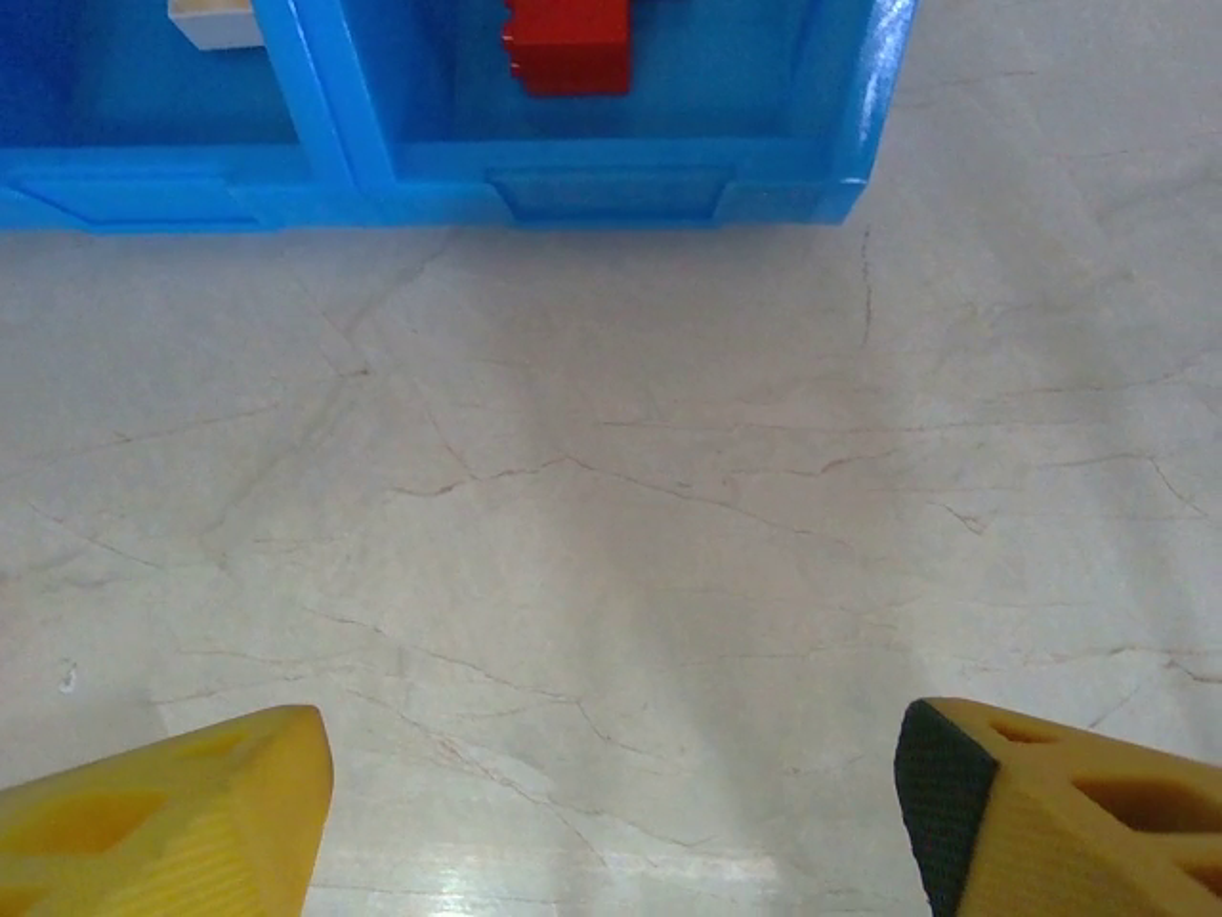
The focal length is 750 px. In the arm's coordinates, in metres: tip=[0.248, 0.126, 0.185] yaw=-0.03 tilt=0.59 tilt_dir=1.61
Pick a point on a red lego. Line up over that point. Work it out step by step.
Red lego: pixel (566, 44)
Where the gripper would land: (636, 622)
Error right in the image: about -0.020 m
Error up in the image: about 0.191 m
Image right, in the arm's axes = (cos(yaw), sin(yaw)) = (cos(-0.03), sin(-0.03)) = (1.000, -0.030)
Image up, in the arm's axes = (-sin(yaw), cos(yaw)) = (0.030, 1.000)
Move = error right * image right + error up * image up = -0.020 * (1.000, -0.030) + 0.191 * (0.030, 1.000) = (-0.014, 0.192) m
Target = tip + move = (0.248, 0.126) + (-0.014, 0.192) = (0.234, 0.318) m
Length of the move = sqrt((-0.014)^2 + 0.192^2) = 0.193 m
Lined up before moving (within 0.02 m)? 0.193 >= 0.02, so no
